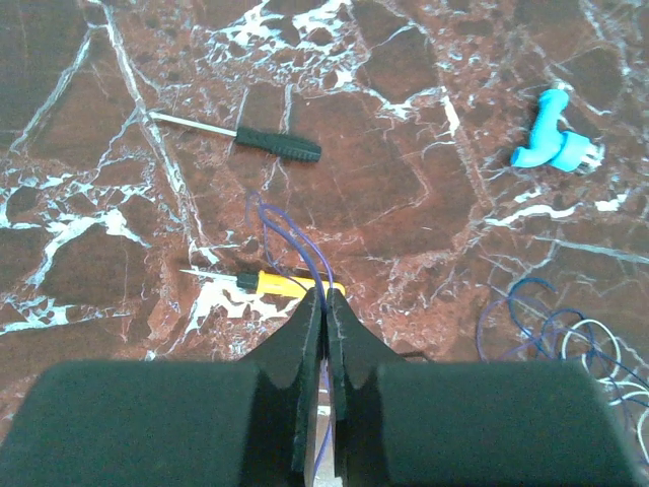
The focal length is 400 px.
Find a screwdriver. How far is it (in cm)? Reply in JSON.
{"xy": [287, 146], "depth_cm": 34.1}
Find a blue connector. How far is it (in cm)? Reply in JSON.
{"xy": [569, 151], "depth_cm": 39.3}
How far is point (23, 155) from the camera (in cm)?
30.0
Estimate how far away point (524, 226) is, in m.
0.402
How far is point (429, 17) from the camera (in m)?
0.421
